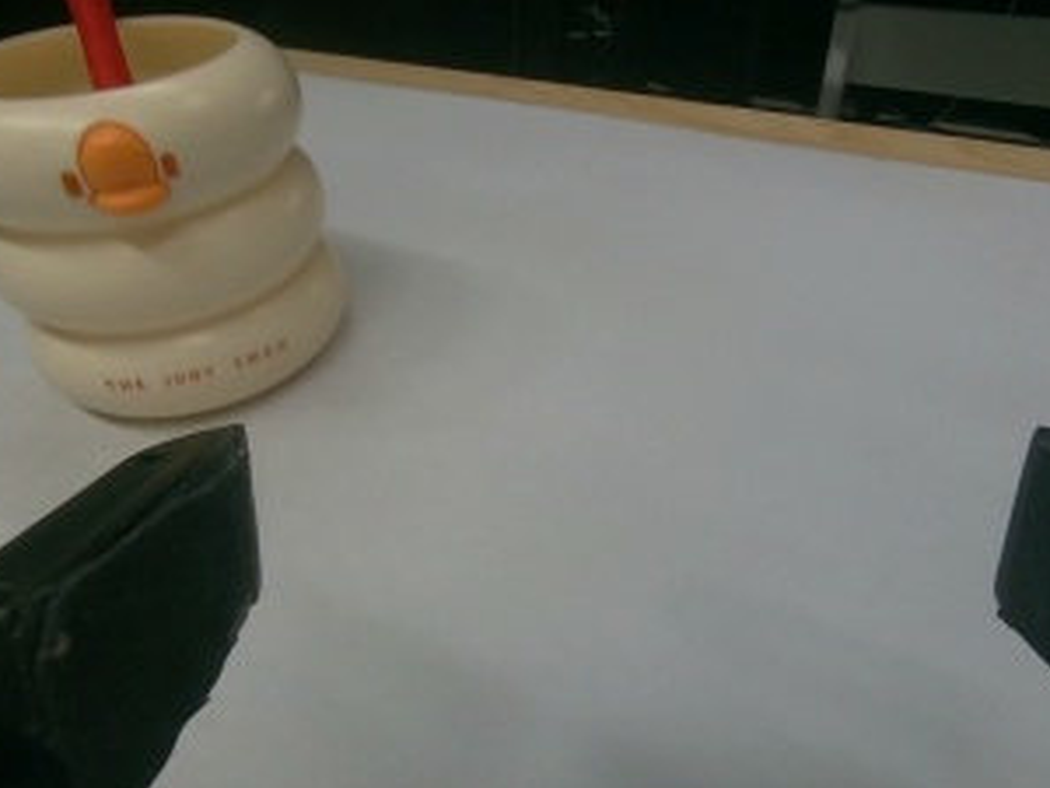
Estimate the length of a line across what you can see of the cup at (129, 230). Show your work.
Actual size ≈ 9.1 cm
Edge pixels: (98, 93), (172, 414)
Size in pixels = √((172 - 98)² + (414 - 93)²) = 329 px
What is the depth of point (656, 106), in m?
0.496
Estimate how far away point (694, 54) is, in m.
1.773
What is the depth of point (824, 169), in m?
0.365
